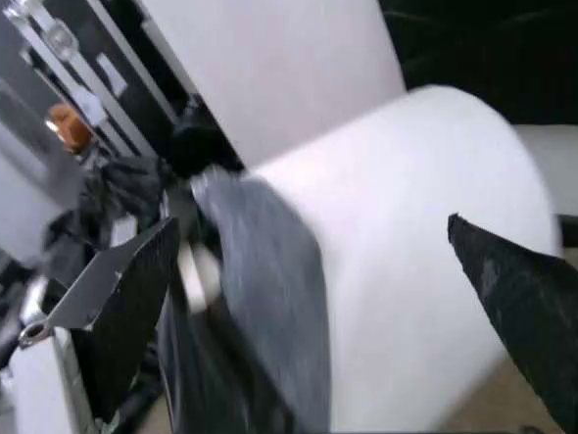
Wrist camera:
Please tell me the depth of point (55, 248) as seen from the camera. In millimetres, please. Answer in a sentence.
The depth of point (55, 248) is 1005 mm.
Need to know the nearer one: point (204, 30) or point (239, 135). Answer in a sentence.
Checking point (204, 30) against point (239, 135), the one with less depth is point (204, 30).
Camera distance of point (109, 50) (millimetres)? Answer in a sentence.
Measured from the camera, point (109, 50) is 1101 mm away.
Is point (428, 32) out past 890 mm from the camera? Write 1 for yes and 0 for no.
0
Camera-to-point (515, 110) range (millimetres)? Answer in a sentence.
Measured from the camera, point (515, 110) is 411 mm away.
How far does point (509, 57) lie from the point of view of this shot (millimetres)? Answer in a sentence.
Point (509, 57) lies at roughly 371 mm from the camera.
